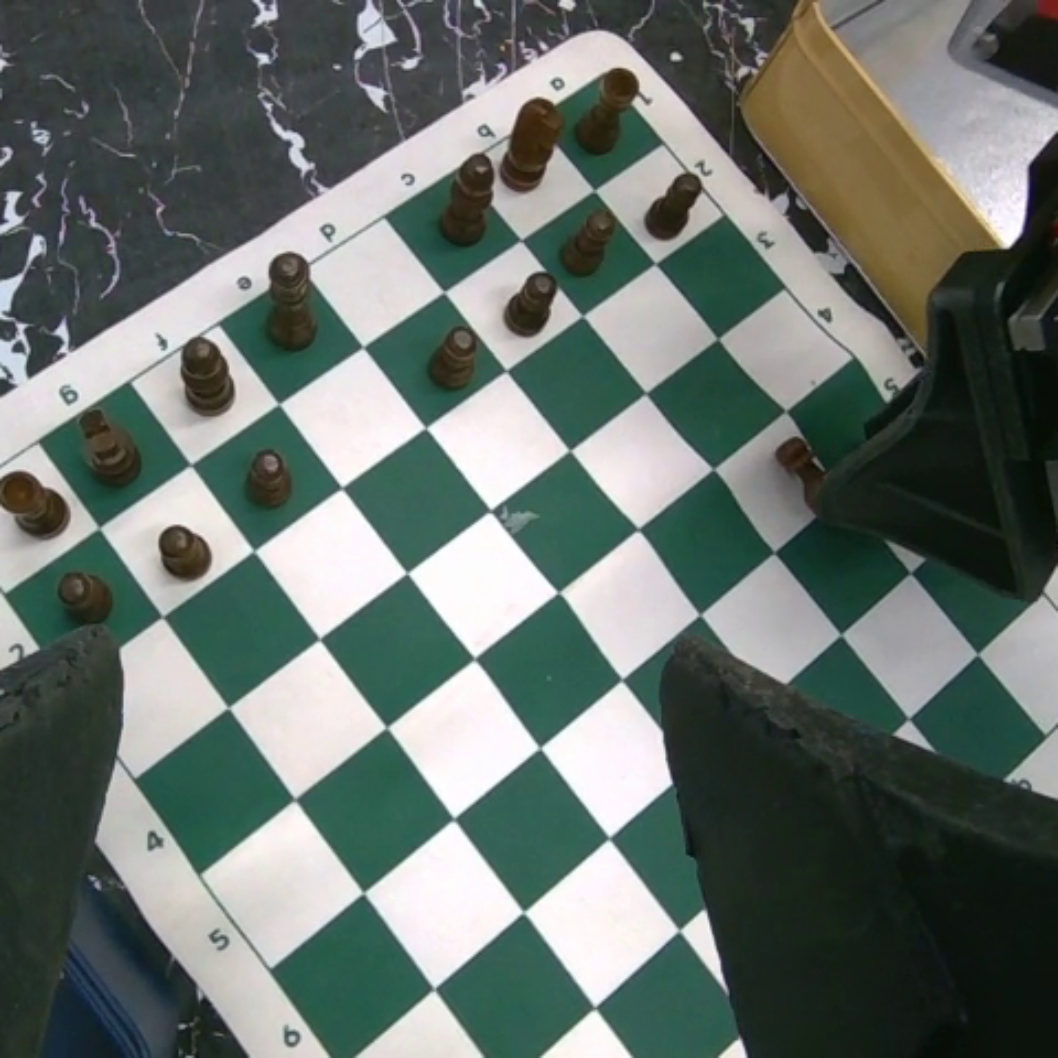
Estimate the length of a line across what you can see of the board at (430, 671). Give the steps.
Real size: about 33.4 cm
Edges: (133, 895), (884, 331)
Size in pixels = sqrt((884 - 133)^2 + (895 - 331)^2) = 939 px
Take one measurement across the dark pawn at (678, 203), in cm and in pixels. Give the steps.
Real size: about 2.6 cm
Edges: (652, 233), (699, 181)
Size in pixels = sqrt((699 - 652)^2 + (233 - 181)^2) = 70 px
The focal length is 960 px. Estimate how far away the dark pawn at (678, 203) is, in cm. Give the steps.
Depth = focal length * real size / size in pixels = 960 * 2.6 / 70 = 35.7 cm
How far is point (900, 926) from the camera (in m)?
0.078
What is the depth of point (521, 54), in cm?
37.3
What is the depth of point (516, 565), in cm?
32.8
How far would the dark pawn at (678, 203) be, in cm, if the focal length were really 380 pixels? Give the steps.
Depth = focal length * real size / size in pixels = 380 * 2.6 / 70 = 14.1 cm
